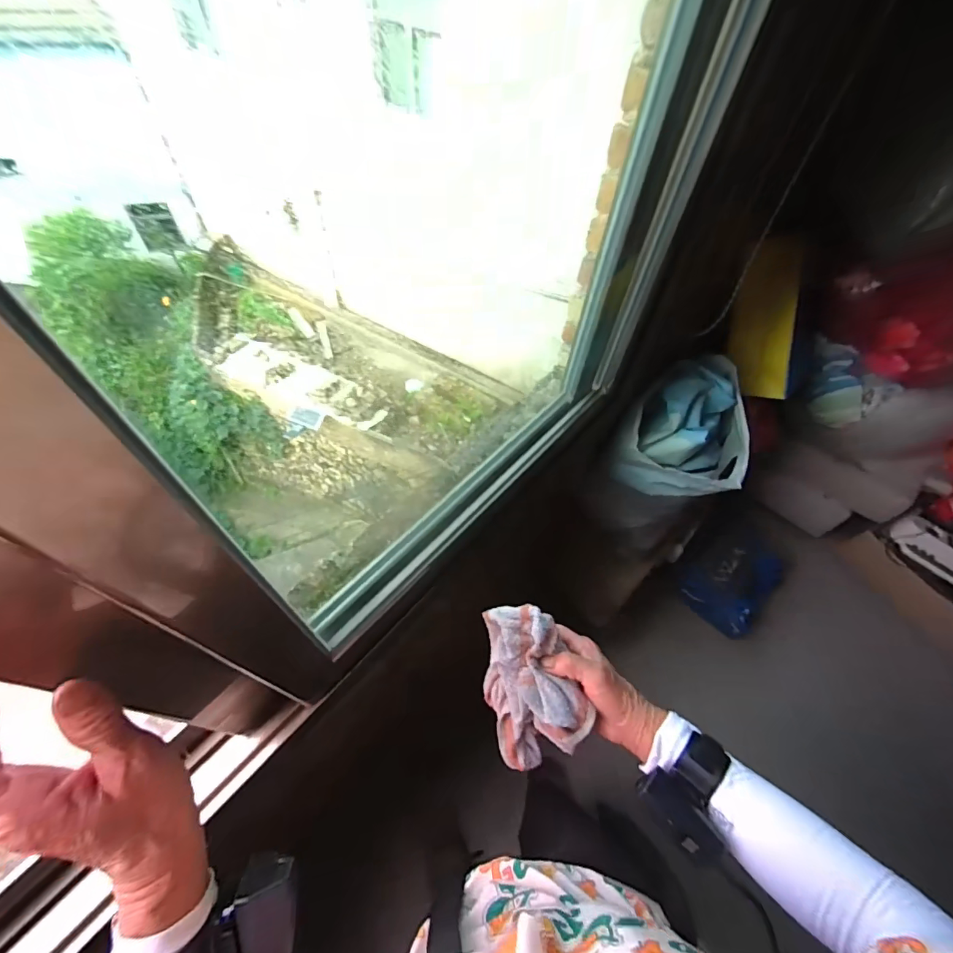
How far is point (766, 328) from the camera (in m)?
0.934
